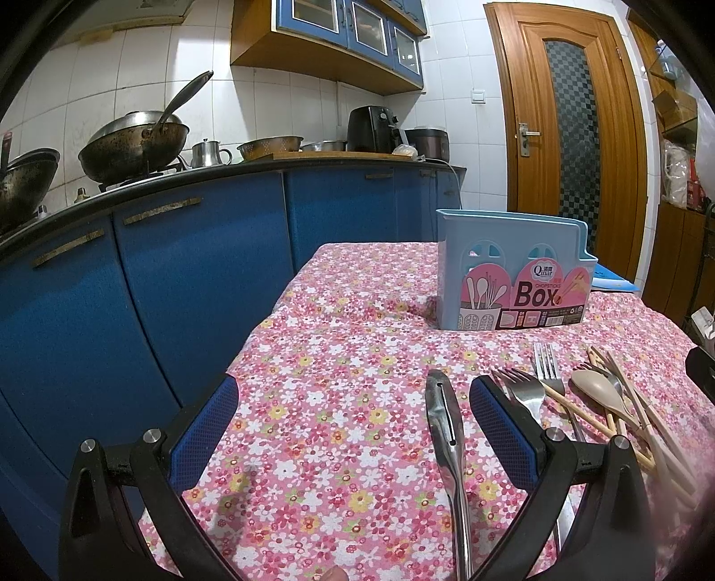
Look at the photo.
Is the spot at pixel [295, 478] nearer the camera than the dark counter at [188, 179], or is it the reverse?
Of the two, the spot at pixel [295, 478] and the dark counter at [188, 179], the one nearest the camera is the spot at pixel [295, 478].
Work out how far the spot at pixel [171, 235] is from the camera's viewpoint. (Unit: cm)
Along the camera's viewing axis, the spot at pixel [171, 235] is 40.4 cm out.
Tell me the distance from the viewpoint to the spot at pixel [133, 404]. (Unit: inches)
The distance between the lens and the spot at pixel [133, 404] is 14.9 in.
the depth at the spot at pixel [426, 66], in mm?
The camera is separated from the spot at pixel [426, 66] by 1232 mm.
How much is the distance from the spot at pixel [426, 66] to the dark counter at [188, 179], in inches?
Straight-line distance, the spot at pixel [426, 66] to the dark counter at [188, 179]: 66.1 in.
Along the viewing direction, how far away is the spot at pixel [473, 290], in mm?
Looking through the camera, the spot at pixel [473, 290] is about 244 mm away.
